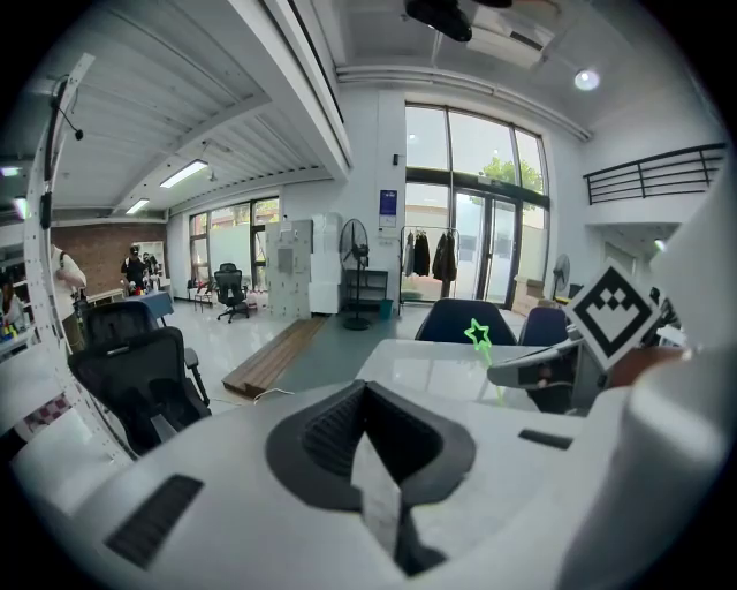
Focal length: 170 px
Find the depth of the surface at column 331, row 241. ~275.5cm
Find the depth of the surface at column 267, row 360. ~168.3cm
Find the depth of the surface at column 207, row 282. ~358.5cm
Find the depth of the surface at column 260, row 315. ~318.9cm
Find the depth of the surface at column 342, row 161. ~237.3cm
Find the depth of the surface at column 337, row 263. ~270.1cm
